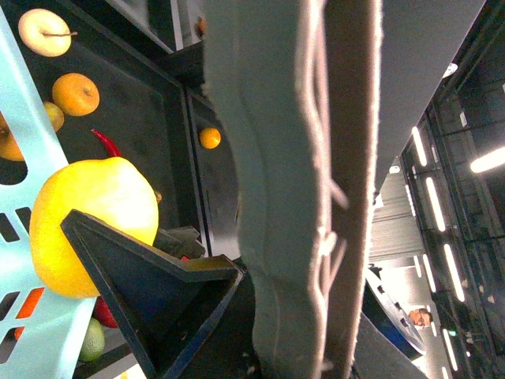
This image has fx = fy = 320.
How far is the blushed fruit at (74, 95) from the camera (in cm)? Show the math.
Physical span ≈ 8.3 cm
Edge pixels: (61, 109), (91, 80)
Apparent span = sqrt((91 - 61)^2 + (109 - 80)^2) = 42 px
Distance from the camera = focal length * physical span / apparent span = 320 * 8.3 / 42 = 63.2 cm
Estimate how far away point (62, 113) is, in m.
0.581
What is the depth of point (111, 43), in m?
0.714
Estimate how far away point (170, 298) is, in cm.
12.9
